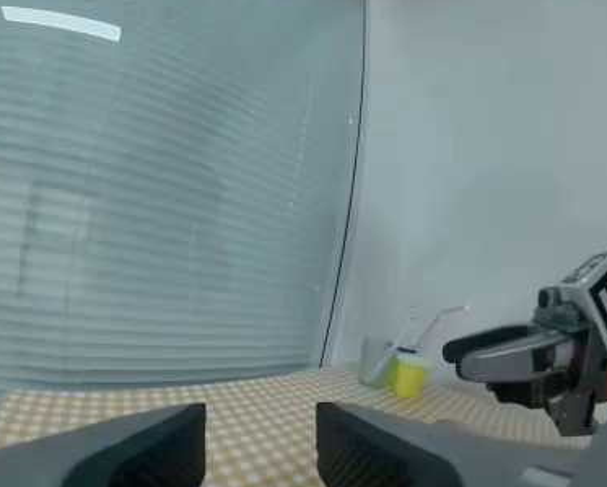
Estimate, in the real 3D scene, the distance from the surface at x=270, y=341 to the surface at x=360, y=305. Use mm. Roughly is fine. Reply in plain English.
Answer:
roughly 270 millimeters
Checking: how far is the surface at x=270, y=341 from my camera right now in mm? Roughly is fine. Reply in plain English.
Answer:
Looks like 496 millimeters.
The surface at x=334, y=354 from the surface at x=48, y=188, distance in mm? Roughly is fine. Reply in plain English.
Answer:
Looks like 686 millimeters.
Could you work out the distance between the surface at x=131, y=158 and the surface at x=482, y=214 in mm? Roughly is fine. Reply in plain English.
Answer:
Estimated: 798 millimeters.
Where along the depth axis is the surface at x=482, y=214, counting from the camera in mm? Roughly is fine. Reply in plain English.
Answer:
About 613 millimeters from the camera.
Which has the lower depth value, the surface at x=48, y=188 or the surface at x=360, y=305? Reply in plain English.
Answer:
The surface at x=48, y=188 is closer.
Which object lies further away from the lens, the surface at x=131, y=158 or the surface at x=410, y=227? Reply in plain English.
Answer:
It would be the surface at x=410, y=227.
